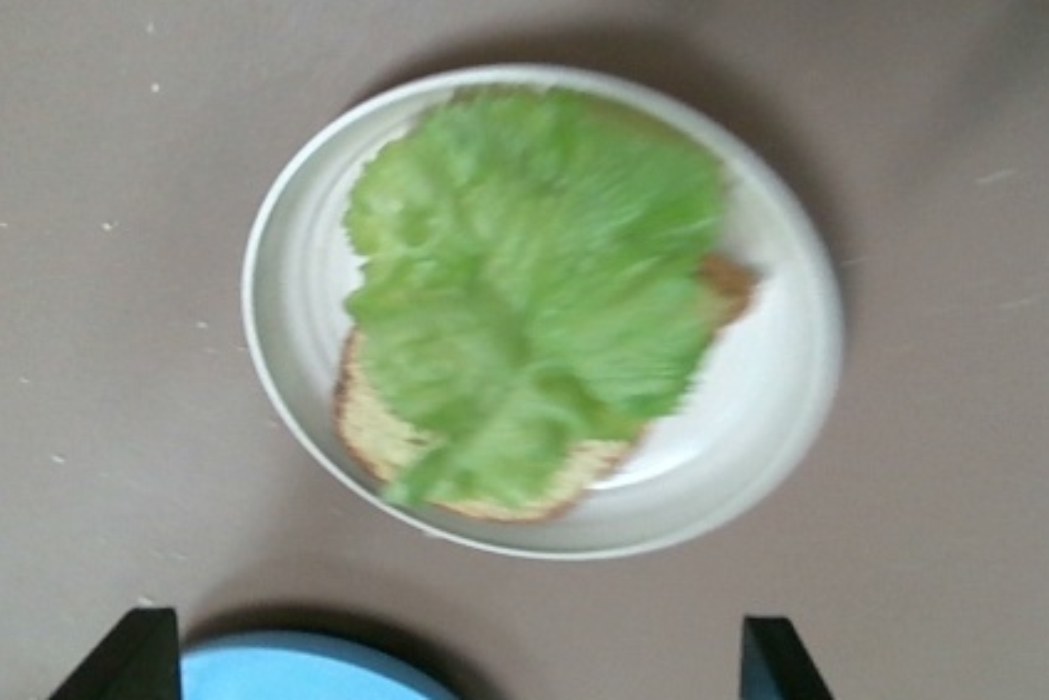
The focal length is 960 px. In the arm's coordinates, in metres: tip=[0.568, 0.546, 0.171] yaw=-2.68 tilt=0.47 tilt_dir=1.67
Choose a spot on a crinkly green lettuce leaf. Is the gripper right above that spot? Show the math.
Crinkly green lettuce leaf: at (534, 232)
Where the gripper would land: (580, 216)
Offset right in the picture ≈ -0.014 m
Offset up in the picture ≈ -0.006 m
Picture right, in the arm's axes = (cos(yaw), sin(yaw)) = (cos(-2.68), sin(-2.68)) = (-0.895, -0.445)
Picture up, in the arm's axes = (-sin(yaw), cos(yaw)) = (0.445, -0.895)
Move = offset right * picture right + offset up * picture up = -0.014 * (-0.895, -0.445) + (-0.006) * (0.445, -0.895) = (0.010, 0.012) m
New position = tip + move = (0.568, 0.546) + (0.010, 0.012) = (0.578, 0.558) m
Distance to move = sqrt(0.010^2 + 0.012^2) = 0.016 m
Lined up (within 0.02 m)? 0.016 < 0.02, so yes
